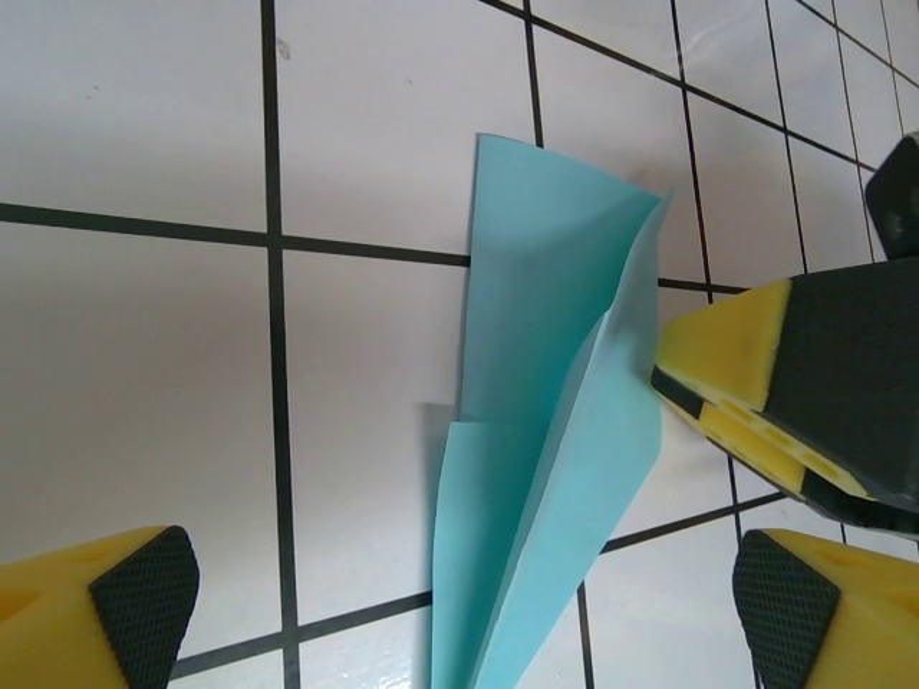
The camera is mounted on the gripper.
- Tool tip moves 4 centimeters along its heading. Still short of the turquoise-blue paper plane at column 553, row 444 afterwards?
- yep
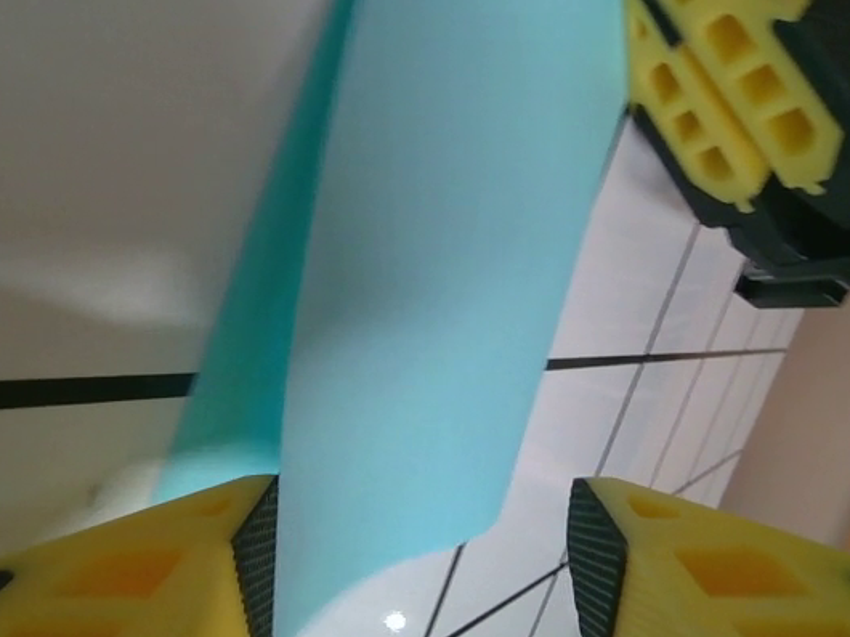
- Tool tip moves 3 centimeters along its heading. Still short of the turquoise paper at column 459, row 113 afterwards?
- yep
